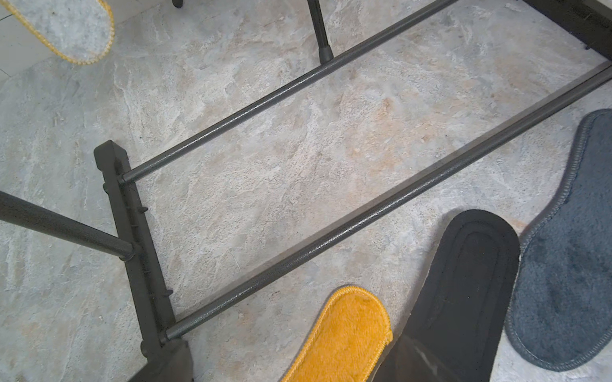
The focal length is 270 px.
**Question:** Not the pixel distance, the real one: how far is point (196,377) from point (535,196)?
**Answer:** 0.364 m

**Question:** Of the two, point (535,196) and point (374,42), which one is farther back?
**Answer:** point (374,42)

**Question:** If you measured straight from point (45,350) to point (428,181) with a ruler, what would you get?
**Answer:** 0.425 m

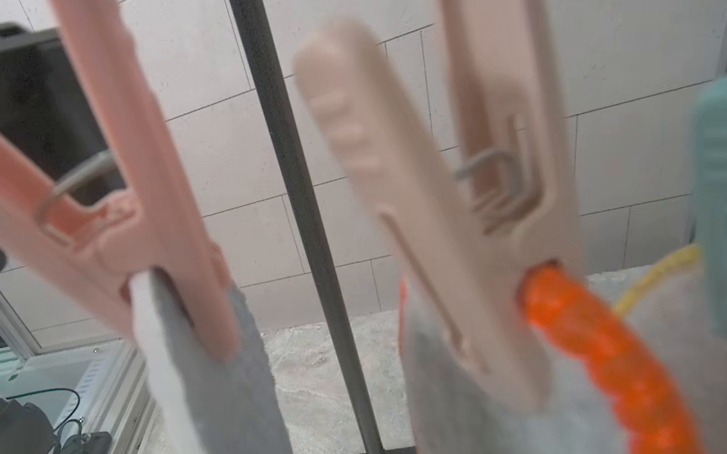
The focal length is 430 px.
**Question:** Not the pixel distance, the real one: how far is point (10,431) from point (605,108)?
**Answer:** 0.719 m

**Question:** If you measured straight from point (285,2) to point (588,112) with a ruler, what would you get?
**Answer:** 0.355 m

